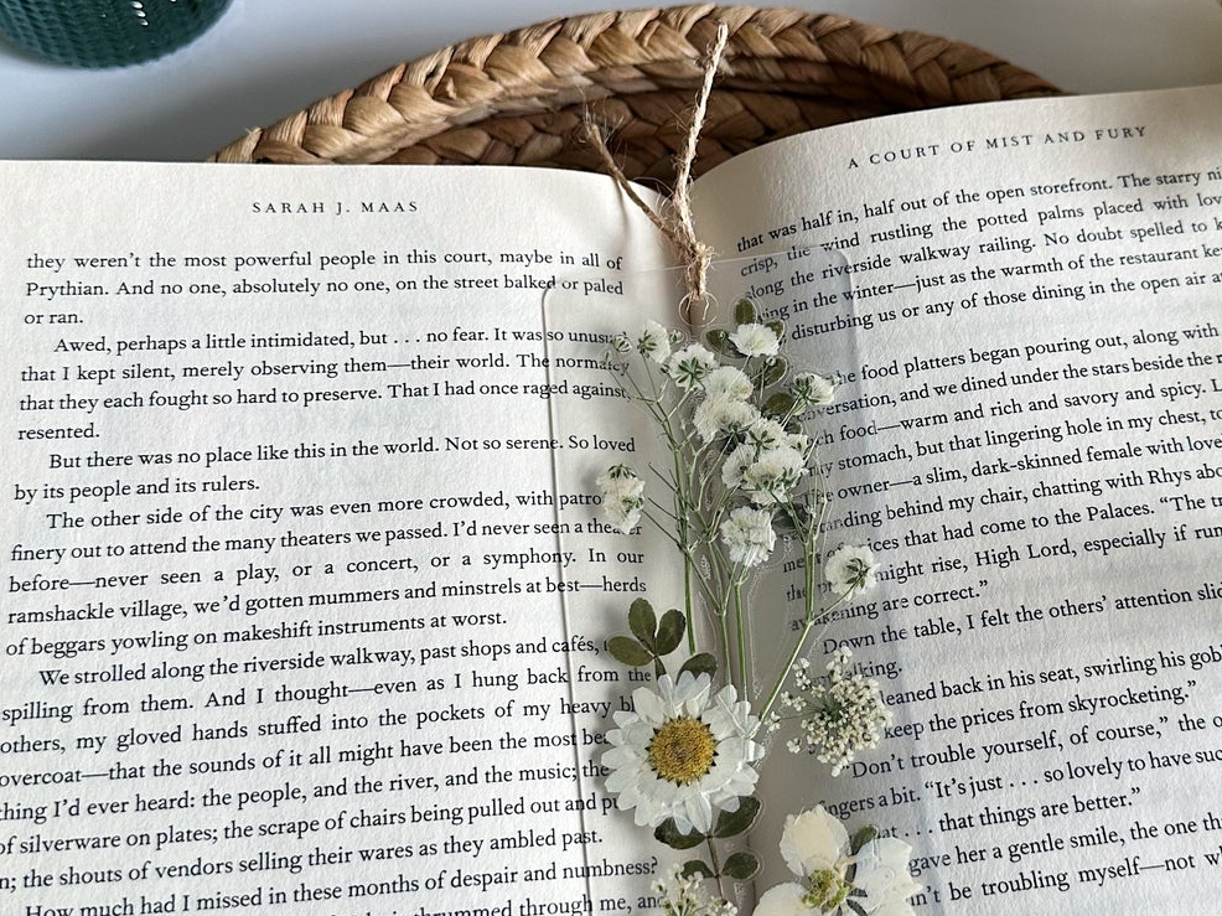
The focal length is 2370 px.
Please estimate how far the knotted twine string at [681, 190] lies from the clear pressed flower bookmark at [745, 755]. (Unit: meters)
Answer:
Around 0.105 meters
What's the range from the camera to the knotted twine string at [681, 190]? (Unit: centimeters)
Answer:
Around 42.9 centimeters
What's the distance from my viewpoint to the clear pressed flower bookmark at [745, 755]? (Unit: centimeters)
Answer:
Around 39.3 centimeters
